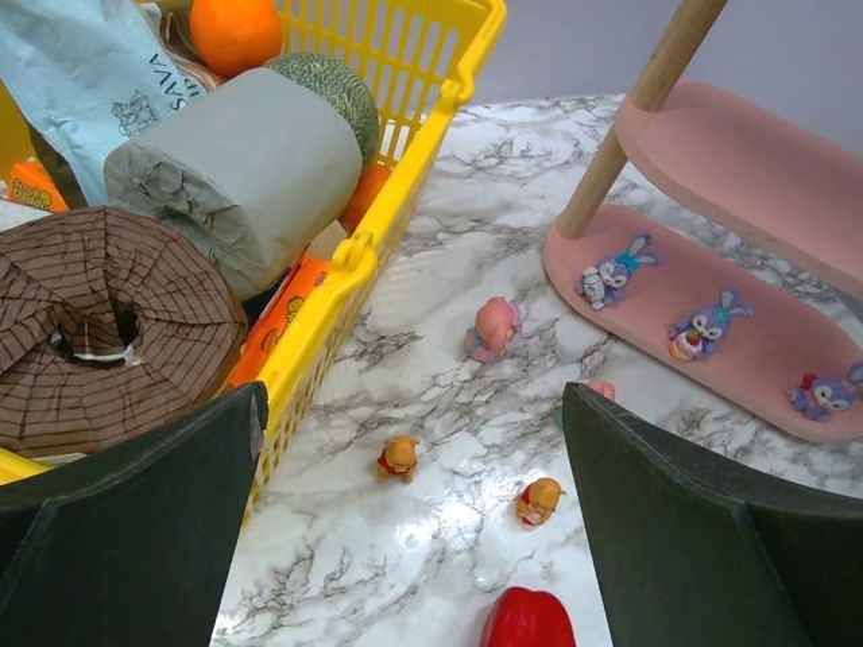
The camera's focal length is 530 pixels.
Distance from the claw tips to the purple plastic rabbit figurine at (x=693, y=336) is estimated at 446 millimetres.
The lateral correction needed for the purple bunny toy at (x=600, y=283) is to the right.
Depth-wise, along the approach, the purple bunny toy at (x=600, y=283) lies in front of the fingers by 290 millimetres.
